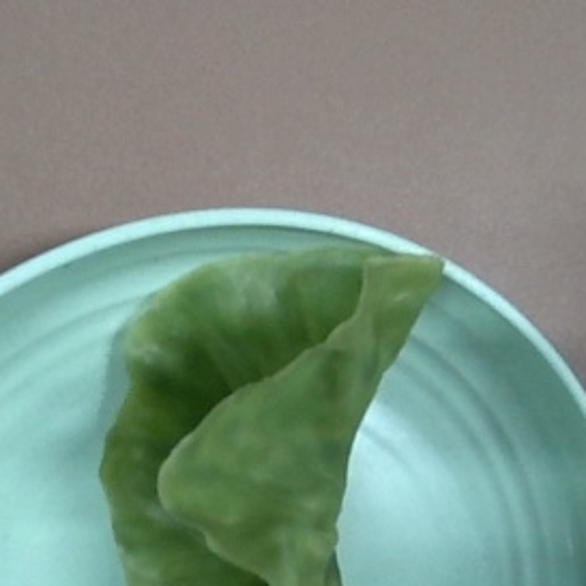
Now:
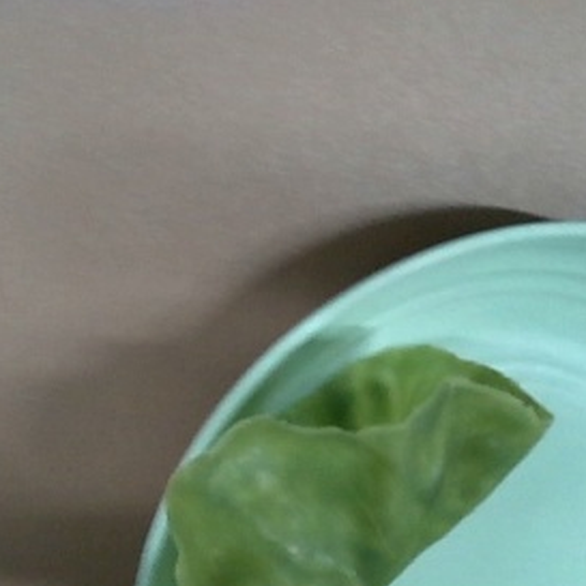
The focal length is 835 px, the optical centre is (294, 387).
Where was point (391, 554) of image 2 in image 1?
moved
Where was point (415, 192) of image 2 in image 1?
[60, 223]
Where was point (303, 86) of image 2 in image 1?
out of view
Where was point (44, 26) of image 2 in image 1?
out of view
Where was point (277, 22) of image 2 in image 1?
out of view
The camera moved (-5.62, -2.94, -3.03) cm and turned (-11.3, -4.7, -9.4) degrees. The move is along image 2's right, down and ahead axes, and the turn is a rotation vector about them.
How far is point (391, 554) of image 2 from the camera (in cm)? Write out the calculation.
Same point in image 1: it moved, so can't triangulate
Depth by eye: about 16.0 cm
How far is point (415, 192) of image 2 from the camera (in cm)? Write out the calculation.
Same point in image 1: (60, 223)
Lens distortion: small
With the camera's turn undone = (60, 223) rotated by (11.3, 4.7, 9.4) degrees = (165, 15)
Shift in x = 165 - 415 = -250 px
Pixels from centre = 165 - 294 = -129 px
Depth = (focal length * move right - pixels from centre * move ahead) / shift = (835 * (-5.62) - (-129) * (-3.03)) / (-250) = (-4692.7 - 390.87) / (-250) = -5083.57 / (-250) = 20.3 cm
